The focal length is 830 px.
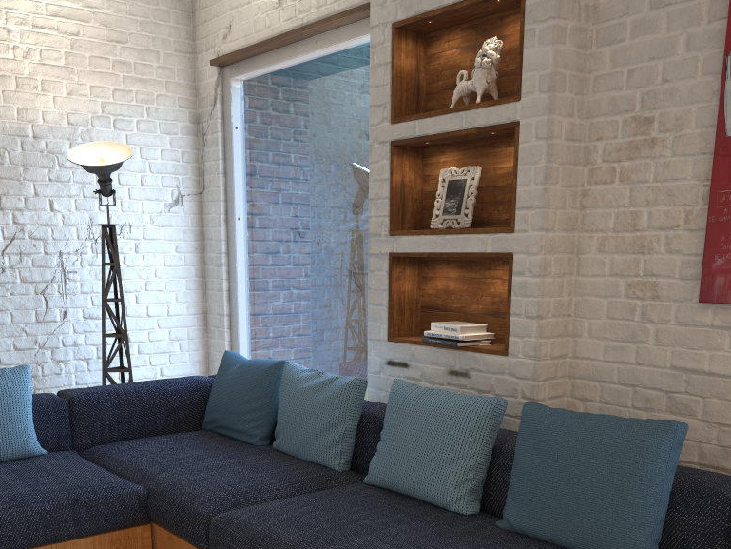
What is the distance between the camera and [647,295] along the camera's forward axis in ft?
9.34

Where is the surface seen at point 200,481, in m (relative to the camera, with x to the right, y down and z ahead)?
(-0.62, 0.77, 3.03)

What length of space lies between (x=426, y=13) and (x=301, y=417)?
5.29 feet

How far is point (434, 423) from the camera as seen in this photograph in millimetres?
2786

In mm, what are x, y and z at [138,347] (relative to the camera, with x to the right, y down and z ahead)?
(-1357, 428, 4952)

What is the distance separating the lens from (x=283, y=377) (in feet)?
11.8

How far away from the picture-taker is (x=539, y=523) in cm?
236

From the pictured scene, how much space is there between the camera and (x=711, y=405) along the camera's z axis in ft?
8.69

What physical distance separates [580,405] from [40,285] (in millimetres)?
3034

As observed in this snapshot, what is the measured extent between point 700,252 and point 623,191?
358 millimetres

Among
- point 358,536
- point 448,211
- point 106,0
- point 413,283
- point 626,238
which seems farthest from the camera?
point 106,0

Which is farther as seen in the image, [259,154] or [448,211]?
[259,154]

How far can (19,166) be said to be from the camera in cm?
455

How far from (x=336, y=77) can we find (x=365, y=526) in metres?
2.50

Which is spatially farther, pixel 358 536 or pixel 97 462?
pixel 97 462

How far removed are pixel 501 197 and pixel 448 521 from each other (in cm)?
136

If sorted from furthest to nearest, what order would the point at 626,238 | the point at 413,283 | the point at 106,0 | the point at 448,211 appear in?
the point at 106,0 > the point at 413,283 > the point at 448,211 > the point at 626,238

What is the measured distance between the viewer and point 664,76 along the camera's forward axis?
9.31 ft

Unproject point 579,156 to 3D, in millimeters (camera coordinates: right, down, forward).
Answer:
(743, -396, 3067)

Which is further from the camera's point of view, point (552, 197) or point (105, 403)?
point (105, 403)

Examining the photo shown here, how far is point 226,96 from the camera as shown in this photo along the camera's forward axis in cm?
501

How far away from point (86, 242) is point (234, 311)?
3.00 ft

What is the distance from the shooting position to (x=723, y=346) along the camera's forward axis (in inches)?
104
